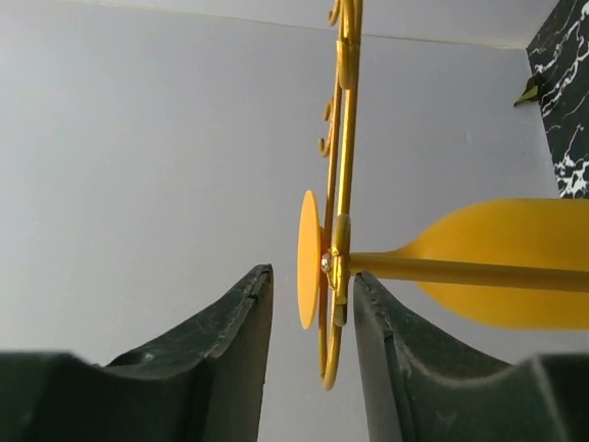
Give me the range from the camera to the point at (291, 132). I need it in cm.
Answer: Around 56.8 cm.
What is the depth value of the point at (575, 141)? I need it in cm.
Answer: It's 52.1 cm away.
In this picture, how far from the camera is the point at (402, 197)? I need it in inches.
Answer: It's roughly 21.3 in from the lens.
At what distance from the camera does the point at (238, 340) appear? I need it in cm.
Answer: Approximately 9.1 cm.
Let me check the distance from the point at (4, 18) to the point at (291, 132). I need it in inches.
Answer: About 16.4 in apart.
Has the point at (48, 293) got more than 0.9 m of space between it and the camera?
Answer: no
